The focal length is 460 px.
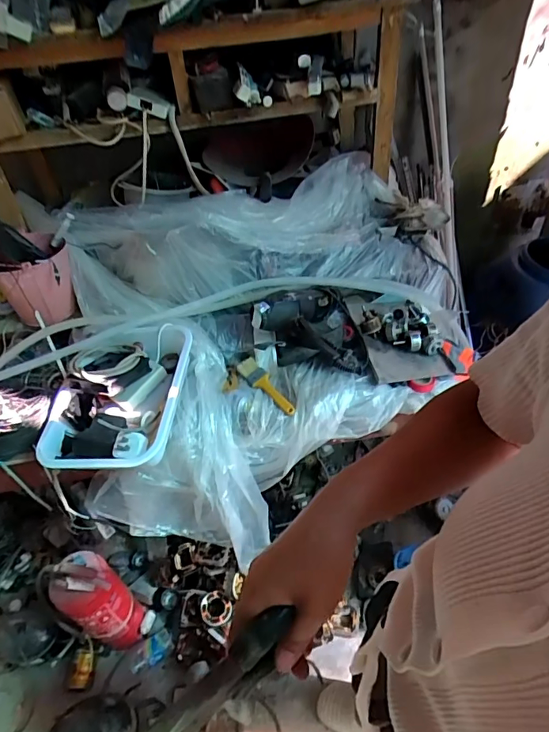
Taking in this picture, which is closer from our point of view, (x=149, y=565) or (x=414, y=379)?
(x=414, y=379)

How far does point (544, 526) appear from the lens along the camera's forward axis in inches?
9.44

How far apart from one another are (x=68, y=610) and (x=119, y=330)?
0.63 meters

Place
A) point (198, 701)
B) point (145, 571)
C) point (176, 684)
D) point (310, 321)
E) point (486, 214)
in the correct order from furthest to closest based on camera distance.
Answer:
point (486, 214) > point (145, 571) > point (176, 684) > point (310, 321) > point (198, 701)

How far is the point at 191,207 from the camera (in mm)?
982

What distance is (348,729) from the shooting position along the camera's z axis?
3.611 ft

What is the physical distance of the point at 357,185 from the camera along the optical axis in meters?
1.14

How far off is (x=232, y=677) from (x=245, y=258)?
85.7cm

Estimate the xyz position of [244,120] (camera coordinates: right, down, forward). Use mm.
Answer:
(-66, -533, 1003)

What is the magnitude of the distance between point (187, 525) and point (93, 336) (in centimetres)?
44.9

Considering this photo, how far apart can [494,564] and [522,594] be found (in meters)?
0.03

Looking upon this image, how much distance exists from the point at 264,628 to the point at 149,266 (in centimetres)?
79.3

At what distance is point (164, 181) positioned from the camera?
1145 mm

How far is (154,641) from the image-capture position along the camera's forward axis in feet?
3.96

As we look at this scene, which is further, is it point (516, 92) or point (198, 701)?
point (516, 92)

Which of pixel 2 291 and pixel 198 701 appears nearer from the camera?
pixel 198 701

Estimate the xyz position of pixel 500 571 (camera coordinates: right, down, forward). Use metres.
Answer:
(0.123, 0.113, 0.253)

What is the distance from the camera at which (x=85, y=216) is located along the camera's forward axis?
105.0cm

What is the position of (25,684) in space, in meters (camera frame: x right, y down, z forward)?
(-0.641, 0.822, 1.191)

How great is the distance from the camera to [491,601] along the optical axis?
9.70 inches

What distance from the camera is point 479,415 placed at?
401mm

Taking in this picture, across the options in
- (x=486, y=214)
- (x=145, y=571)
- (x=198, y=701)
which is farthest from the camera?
(x=486, y=214)

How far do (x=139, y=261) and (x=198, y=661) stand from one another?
3.322 ft
